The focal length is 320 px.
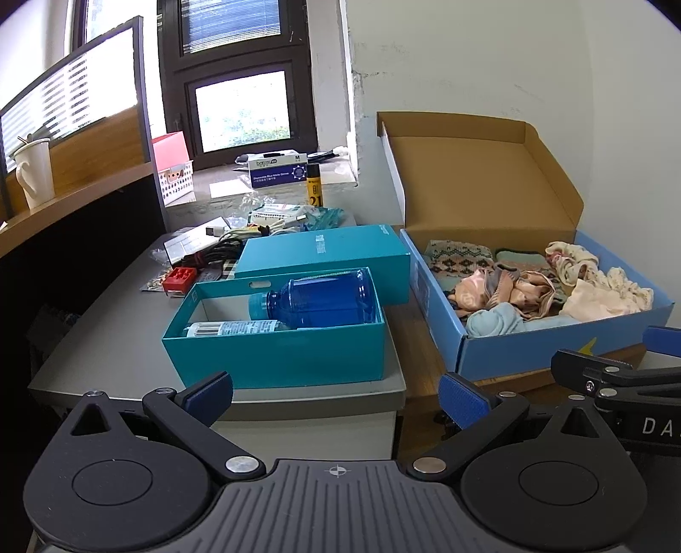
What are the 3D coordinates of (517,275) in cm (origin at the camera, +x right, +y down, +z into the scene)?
(19.6, -2.3, 30.8)

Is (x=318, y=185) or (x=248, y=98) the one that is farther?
(x=248, y=98)

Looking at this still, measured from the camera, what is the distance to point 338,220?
0.541 m

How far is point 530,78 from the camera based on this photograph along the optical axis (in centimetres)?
46.4

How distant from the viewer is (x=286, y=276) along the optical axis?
10.91 inches

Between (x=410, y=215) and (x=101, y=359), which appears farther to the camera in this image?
(x=410, y=215)

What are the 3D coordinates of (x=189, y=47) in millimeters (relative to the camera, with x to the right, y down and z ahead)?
(-741, -1248, 1083)

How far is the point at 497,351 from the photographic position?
24.1 cm

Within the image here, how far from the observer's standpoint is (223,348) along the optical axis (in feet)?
0.699

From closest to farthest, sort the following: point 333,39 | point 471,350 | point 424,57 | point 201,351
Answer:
point 201,351 < point 471,350 < point 424,57 < point 333,39

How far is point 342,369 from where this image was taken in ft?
0.743

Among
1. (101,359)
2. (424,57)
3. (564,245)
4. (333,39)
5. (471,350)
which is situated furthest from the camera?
(333,39)

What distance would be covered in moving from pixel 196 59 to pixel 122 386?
1.619 meters

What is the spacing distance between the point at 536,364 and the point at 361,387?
0.564ft

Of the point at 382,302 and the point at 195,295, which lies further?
the point at 382,302

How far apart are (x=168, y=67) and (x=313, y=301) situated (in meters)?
1.697

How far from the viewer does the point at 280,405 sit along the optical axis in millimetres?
227

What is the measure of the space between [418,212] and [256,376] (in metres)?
0.346

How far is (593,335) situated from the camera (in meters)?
0.239

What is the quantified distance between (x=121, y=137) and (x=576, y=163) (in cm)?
103.0

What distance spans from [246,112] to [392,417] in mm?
1537

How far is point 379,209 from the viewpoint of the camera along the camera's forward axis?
0.637m

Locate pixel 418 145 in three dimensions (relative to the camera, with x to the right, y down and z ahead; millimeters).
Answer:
(151, -286, 538)
